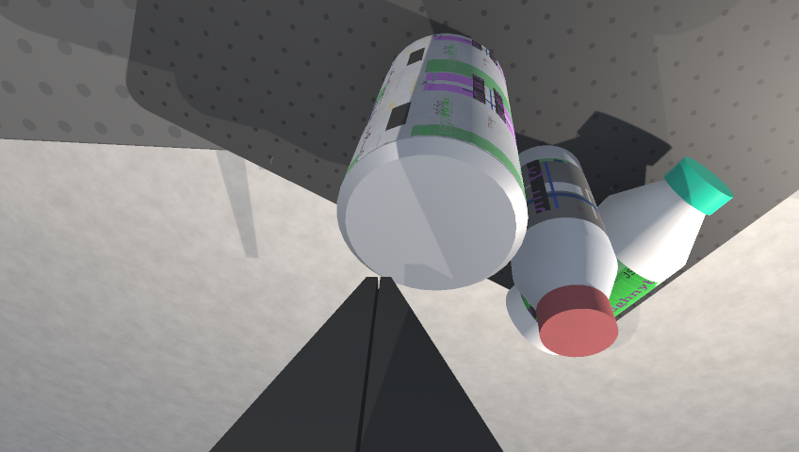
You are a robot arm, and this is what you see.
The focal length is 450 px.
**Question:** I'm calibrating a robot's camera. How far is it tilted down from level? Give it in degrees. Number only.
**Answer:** 52

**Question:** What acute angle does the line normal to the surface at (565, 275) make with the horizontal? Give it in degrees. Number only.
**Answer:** 24

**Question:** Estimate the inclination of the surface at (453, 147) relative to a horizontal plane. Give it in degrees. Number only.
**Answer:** 45

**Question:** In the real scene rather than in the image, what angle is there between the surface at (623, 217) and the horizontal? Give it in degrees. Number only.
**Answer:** 70

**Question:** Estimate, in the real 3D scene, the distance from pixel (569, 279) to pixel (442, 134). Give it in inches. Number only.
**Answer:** 4

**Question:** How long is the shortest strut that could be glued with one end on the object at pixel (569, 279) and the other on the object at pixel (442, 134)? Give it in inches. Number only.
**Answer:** 1

